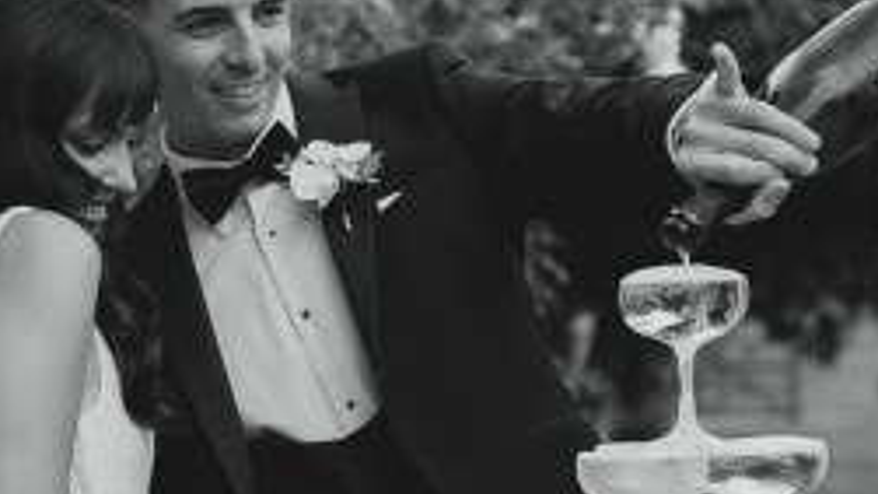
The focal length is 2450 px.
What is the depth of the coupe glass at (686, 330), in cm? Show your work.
Edge pixels: (683, 261), (683, 441)
Actual size: about 19.7 cm
Apparent size = 441 - 261 = 180 px
Distance = focal length * actual size / apparent size = 2450 * 19.7 / 180 = 268.1 cm
